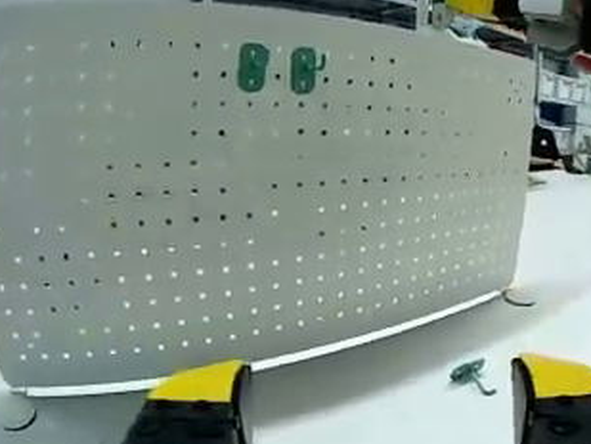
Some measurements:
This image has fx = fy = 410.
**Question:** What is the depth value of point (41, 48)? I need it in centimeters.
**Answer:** 27.1

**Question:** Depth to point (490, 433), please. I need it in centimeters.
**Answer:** 30.7

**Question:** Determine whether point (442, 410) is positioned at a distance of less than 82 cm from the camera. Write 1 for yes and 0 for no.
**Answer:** 1

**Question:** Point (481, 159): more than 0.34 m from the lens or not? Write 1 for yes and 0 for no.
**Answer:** 1

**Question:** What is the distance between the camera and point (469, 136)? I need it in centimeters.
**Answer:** 46.5

